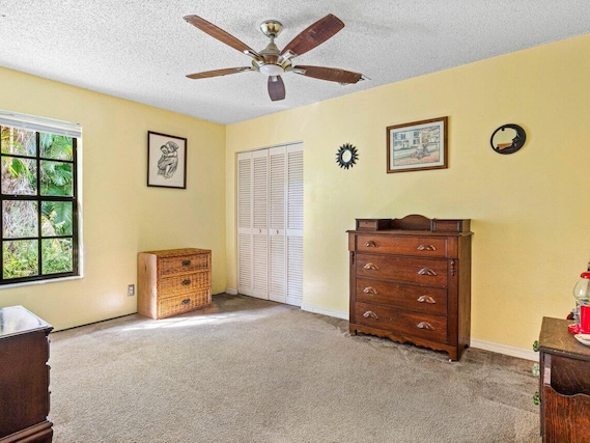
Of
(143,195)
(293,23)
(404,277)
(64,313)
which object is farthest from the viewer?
(143,195)

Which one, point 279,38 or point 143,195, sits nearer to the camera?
point 279,38

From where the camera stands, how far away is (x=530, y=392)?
211 centimetres

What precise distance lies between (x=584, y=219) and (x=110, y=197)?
4220 mm

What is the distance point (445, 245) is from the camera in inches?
103

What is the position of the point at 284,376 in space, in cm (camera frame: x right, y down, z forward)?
(-7, 107, 239)

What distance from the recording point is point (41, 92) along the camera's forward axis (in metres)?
3.21

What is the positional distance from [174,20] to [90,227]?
2302 millimetres

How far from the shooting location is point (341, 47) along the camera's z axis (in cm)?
257

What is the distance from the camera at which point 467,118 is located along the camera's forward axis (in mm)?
2879

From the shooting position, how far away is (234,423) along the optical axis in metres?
1.86

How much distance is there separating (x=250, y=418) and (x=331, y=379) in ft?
2.15

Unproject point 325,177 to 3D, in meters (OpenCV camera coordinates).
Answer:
(0.34, -0.49, 3.84)

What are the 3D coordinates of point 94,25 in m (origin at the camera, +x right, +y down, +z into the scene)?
(-1.31, -1.29, 2.28)

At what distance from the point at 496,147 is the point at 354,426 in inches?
91.2

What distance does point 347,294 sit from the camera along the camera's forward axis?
12.0 ft

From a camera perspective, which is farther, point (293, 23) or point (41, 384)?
point (293, 23)

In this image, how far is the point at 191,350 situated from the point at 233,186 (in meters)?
2.53

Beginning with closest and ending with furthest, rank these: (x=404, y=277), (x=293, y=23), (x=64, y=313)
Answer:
(x=293, y=23) < (x=404, y=277) < (x=64, y=313)

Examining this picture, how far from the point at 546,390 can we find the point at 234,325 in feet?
9.01

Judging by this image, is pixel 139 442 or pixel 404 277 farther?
pixel 404 277

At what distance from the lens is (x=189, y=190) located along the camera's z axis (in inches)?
177

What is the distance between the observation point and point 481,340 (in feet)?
9.27
